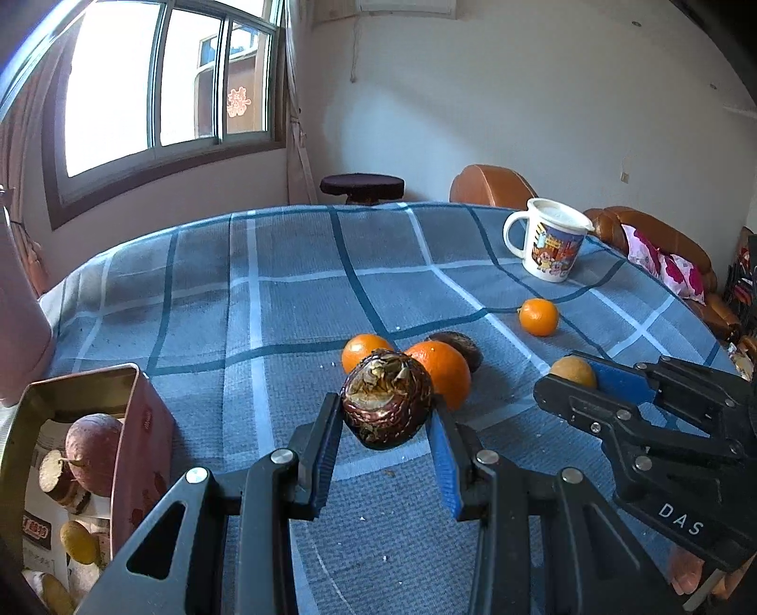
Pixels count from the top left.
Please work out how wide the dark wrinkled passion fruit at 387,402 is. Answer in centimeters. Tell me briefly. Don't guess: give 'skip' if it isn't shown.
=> Probably around 3.4 centimetres.
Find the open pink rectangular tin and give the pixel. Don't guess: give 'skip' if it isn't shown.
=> 142,426
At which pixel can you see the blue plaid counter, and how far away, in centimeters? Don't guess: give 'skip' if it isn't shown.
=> 284,294, 27.3 centimetres
